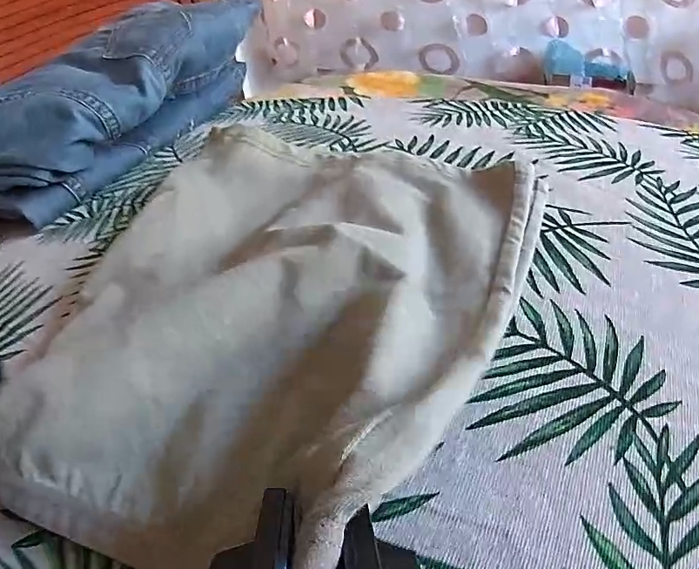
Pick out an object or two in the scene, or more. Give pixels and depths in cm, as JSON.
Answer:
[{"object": "pants", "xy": [266, 335], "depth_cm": 19.0}]

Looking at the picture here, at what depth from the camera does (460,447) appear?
0.581 ft

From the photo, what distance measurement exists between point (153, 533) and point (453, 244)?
0.172 meters

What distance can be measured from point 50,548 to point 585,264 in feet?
0.876

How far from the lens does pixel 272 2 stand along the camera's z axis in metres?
2.304

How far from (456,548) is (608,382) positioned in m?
0.091

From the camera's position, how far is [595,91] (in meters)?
1.402

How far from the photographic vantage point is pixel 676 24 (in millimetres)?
1683

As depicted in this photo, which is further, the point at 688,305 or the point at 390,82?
the point at 390,82

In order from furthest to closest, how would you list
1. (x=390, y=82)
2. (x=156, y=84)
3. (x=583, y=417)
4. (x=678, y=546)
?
(x=390, y=82)
(x=156, y=84)
(x=583, y=417)
(x=678, y=546)

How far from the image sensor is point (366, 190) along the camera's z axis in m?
0.276

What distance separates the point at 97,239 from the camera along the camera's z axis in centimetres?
32.7

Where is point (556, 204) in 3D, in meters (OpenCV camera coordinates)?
(0.122, -0.050, 0.304)

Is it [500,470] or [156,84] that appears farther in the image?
[156,84]

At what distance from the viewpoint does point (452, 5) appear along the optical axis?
2.024 metres

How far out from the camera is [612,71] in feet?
6.096

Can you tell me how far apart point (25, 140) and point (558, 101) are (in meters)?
1.290

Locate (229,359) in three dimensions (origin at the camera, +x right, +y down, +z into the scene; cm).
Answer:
(-4.1, 2.5, 18.4)
